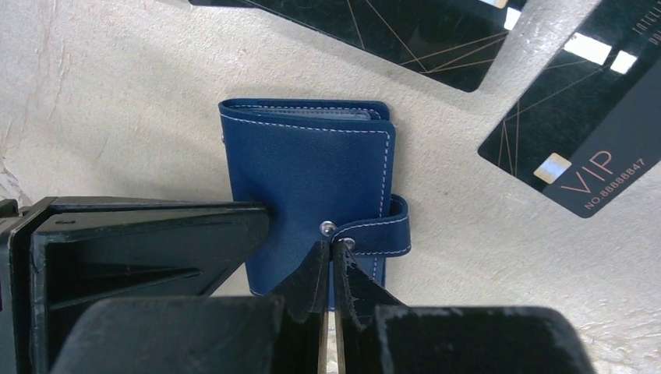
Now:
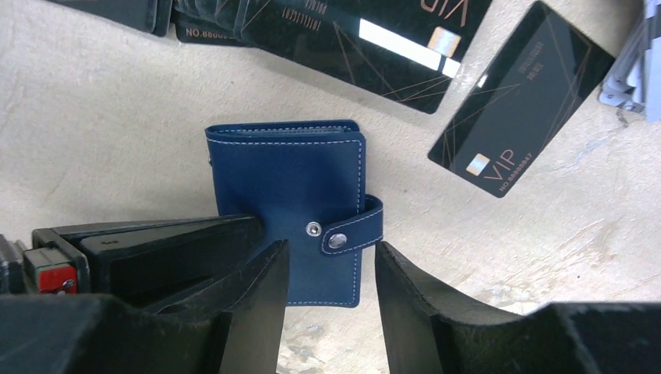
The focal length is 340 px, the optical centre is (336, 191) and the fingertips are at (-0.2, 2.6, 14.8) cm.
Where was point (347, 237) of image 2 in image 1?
[359, 241]
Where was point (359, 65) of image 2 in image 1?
[371, 23]
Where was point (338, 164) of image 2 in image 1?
[361, 158]
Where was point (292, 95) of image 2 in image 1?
[308, 65]
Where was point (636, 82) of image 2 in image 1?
out of view
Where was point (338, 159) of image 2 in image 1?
[361, 151]
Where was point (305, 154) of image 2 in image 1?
[324, 142]
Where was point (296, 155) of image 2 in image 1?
[314, 142]
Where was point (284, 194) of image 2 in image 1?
[299, 185]
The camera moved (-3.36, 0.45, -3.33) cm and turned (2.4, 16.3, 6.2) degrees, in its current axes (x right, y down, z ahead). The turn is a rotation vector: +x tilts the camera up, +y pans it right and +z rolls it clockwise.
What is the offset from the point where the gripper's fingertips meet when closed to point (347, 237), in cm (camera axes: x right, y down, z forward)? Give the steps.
Same point in image 1: (359, 241)
Lens distortion: small
With the camera's turn undone = (359, 241) rotated by (-2.4, -16.3, -6.2) degrees = (267, 259)
Disparity in x = 267 - 347 = -80 px
Pixels from centre = 267 - 336 = -69 px
Depth = (focal length * move right - pixels from centre * move ahead) / disparity = (340 * (-3.36) - (-69) * (-3.33)) / (-80) = (-1142.4 - 229.77) / (-80) = -1372.17 / (-80) = 17.2 cm
Right of the camera = (x - centre x) * depth / focal length = (347 - 336) * 17.2 / 340 = 0.6 cm
Down from the camera = (y - centre y) * depth / focal length = (237 - 191) * 17.2 / 340 = 2.3 cm
Offset = (right, down, depth) - fingertips = (0.6, 2.3, 17.2) - (-0.2, 2.6, 14.8) = (0.8, -0.3, 2.4) cm
Between the fingers? no
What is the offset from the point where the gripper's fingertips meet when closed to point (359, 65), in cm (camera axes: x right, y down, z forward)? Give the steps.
Same point in image 1: (371, 23)
Lens distortion: small
With the camera's turn undone = (371, 23) rotated by (-2.4, -16.3, -6.2) degrees = (256, 40)
Disparity in x = 256 - 359 = -103 px
Pixels from centre = 256 - 336 = -80 px
Depth = (focal length * move right - pixels from centre * move ahead) / disparity = (340 * (-3.36) - (-80) * (-3.33)) / (-103) = (-1142.4 - 266.4) / (-103) = -1408.8 / (-103) = 13.7 cm
Right of the camera = (x - centre x) * depth / focal length = (359 - 336) * 13.7 / 340 = 0.9 cm
Down from the camera = (y - centre y) * depth / focal length = (65 - 191) * 13.7 / 340 = -5.1 cm
Offset = (right, down, depth) - fingertips = (0.9, -5.1, 13.7) - (-0.2, 2.6, 14.8) = (1.1, -7.7, -1.1) cm
Between the fingers? no
